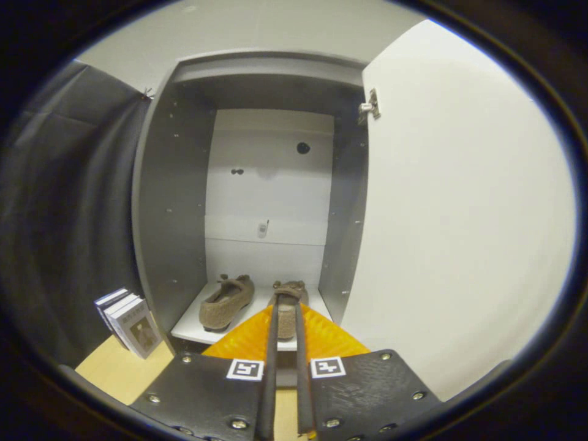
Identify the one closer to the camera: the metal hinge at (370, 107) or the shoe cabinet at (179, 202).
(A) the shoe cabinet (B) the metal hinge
(B) the metal hinge
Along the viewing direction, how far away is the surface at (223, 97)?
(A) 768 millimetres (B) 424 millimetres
(B) 424 millimetres
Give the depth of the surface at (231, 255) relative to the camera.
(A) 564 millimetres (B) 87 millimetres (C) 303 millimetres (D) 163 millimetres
(A) 564 millimetres
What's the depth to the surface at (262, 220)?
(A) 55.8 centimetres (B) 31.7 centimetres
(A) 55.8 centimetres
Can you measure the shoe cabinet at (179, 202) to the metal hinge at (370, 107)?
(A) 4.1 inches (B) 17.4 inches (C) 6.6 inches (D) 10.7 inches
(B) 17.4 inches
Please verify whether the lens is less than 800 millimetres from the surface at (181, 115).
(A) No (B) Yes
(B) Yes
